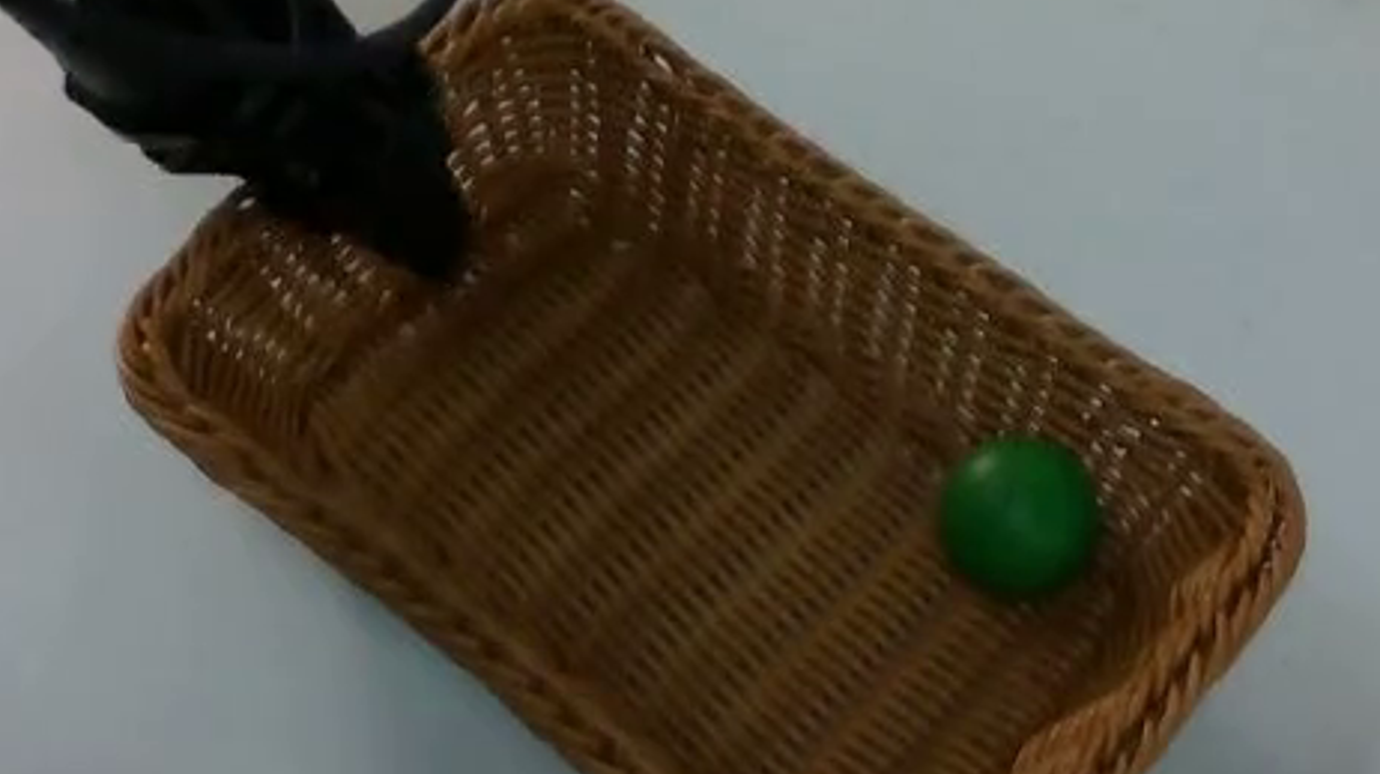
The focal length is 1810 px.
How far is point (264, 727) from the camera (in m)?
0.51
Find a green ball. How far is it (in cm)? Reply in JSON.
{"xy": [1020, 497], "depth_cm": 49.9}
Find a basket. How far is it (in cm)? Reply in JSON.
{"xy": [634, 461], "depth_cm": 55.0}
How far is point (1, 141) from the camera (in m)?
0.62
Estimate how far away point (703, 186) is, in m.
0.57
